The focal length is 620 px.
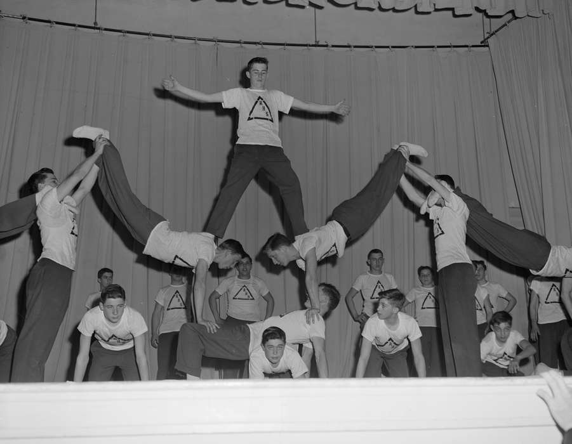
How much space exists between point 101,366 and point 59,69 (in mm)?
3457

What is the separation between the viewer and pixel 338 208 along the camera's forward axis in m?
4.66

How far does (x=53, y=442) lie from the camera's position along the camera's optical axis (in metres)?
1.60

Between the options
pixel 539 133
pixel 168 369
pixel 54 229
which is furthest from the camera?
pixel 539 133

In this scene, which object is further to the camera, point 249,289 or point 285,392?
point 249,289

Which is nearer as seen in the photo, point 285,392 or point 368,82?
point 285,392

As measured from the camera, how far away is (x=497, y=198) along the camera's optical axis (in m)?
7.09

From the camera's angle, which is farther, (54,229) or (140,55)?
(140,55)

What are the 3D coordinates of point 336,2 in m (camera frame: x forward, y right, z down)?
(7.10, 0.58, -2.49)

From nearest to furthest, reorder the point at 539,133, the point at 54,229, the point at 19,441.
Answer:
1. the point at 19,441
2. the point at 54,229
3. the point at 539,133

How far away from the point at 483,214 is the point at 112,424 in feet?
11.2

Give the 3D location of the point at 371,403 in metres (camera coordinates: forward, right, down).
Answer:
(1.71, 0.23, 0.50)

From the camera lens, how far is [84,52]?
21.8 feet

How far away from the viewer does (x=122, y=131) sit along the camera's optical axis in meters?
6.64

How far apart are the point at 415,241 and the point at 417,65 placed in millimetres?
2101

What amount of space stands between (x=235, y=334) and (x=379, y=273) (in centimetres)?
249

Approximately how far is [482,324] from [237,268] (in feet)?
7.84

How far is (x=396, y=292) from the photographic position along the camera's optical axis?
4184 mm

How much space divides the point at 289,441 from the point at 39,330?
8.12 ft

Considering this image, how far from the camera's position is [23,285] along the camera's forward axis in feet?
20.1

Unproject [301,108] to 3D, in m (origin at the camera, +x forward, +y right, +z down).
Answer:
(5.11, 0.13, -0.93)

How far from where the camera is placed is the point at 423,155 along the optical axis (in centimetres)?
486

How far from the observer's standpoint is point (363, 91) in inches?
286
